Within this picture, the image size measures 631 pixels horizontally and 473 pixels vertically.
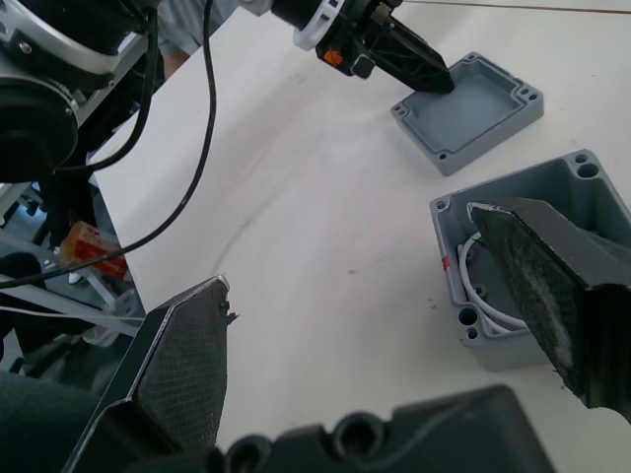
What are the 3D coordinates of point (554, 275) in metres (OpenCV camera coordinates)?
(0.042, 0.007, 0.068)

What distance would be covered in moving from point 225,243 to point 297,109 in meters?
0.146

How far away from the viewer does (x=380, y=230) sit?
243mm

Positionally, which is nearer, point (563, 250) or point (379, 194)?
point (563, 250)

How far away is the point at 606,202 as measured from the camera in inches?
5.90

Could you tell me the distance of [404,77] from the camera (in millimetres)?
269

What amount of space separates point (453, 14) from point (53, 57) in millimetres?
318

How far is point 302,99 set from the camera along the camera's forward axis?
1.179 feet

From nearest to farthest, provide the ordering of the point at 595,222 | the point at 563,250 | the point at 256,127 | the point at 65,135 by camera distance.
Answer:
the point at 563,250 → the point at 595,222 → the point at 65,135 → the point at 256,127

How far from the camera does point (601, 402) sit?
0.066 meters

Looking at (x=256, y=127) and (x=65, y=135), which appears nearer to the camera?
(x=65, y=135)

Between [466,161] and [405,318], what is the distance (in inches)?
4.38

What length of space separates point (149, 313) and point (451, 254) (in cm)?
13.4

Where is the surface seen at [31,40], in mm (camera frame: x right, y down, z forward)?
(-159, -108, 214)

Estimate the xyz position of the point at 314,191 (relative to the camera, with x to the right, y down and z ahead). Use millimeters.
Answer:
(-1, -31, 284)

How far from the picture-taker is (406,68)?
265 mm

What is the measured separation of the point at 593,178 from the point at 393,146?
146 millimetres

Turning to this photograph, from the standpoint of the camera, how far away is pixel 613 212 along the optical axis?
0.147m

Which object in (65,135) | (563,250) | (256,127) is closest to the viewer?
(563,250)

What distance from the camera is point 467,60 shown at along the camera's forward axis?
0.892 ft

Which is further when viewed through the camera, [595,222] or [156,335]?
[595,222]

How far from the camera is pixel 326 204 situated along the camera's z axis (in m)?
0.272

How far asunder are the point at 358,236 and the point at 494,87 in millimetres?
143
